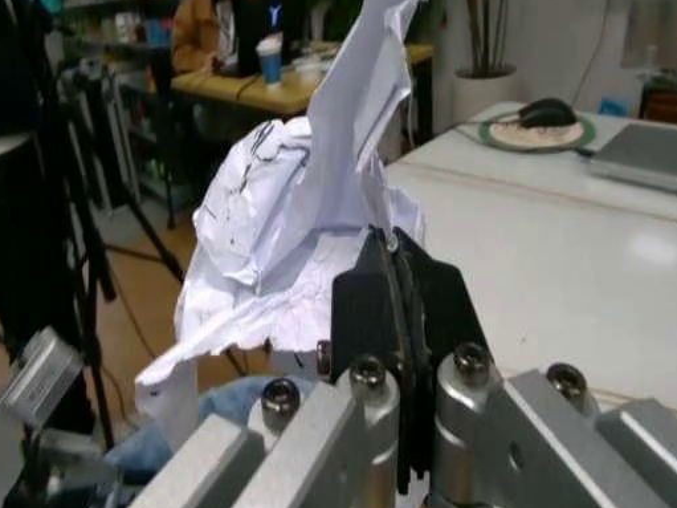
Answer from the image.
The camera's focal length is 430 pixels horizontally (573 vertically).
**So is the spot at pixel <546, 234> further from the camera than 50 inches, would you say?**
Nope.

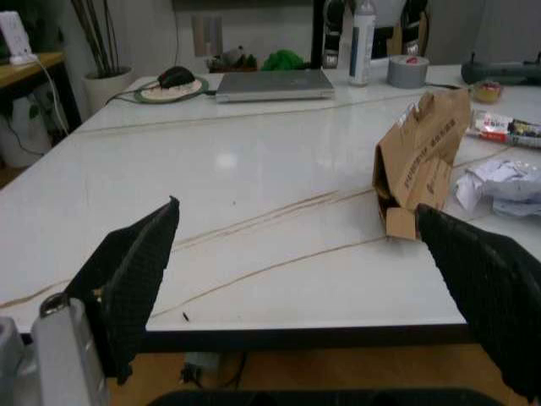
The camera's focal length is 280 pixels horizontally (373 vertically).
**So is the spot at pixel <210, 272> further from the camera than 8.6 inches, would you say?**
Yep.

